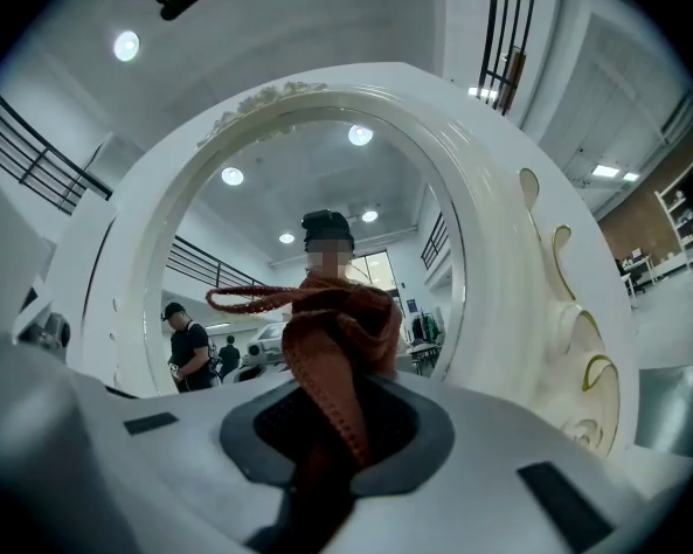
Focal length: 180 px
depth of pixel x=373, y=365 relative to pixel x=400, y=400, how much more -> about 3 cm
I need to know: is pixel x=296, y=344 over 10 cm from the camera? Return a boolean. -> false
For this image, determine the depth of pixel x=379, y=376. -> about 9 cm
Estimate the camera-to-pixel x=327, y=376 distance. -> about 8 cm
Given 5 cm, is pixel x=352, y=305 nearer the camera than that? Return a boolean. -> false
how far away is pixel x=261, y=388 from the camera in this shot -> about 7 cm
